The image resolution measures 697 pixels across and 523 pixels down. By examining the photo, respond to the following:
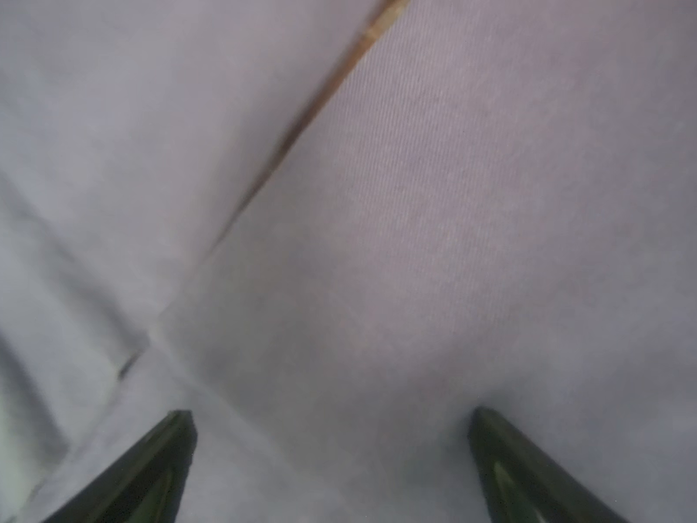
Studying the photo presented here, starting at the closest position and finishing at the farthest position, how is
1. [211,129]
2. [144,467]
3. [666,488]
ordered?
[144,467] < [666,488] < [211,129]

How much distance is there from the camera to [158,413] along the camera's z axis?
124 mm

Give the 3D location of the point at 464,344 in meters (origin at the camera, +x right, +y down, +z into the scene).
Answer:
(0.041, 0.028, 0.108)

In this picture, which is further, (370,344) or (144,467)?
(370,344)

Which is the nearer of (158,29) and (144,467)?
(144,467)

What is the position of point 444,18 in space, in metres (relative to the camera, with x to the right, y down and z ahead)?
(0.034, -0.081, 0.106)

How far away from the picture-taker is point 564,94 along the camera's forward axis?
100 millimetres

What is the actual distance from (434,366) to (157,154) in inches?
5.81

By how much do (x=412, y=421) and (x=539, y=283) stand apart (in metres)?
0.064

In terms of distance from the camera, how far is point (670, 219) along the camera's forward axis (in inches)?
3.84

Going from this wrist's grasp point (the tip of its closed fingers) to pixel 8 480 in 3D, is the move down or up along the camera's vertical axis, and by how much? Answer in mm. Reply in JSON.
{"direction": "down", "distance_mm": 49}

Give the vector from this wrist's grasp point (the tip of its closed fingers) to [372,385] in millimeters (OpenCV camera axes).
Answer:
(14, -7, 17)

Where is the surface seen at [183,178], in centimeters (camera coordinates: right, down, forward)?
(-7.6, -3.5, 12.9)

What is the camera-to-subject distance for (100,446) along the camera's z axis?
127mm

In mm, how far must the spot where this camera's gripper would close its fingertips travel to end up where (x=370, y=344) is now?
30

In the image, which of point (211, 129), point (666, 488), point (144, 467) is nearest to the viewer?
point (144, 467)

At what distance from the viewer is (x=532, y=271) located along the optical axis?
0.344 ft

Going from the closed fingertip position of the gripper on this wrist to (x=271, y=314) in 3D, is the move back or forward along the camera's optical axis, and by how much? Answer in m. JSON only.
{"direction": "forward", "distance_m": 0.025}

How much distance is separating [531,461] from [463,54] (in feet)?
0.384

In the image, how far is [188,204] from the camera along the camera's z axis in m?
0.128

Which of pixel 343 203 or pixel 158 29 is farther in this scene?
pixel 158 29

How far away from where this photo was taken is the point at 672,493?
9.5 cm

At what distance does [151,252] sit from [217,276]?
0.035 metres

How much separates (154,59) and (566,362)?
209mm

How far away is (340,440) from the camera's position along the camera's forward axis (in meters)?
0.112

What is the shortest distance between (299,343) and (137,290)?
80mm

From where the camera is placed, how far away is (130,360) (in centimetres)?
12.7
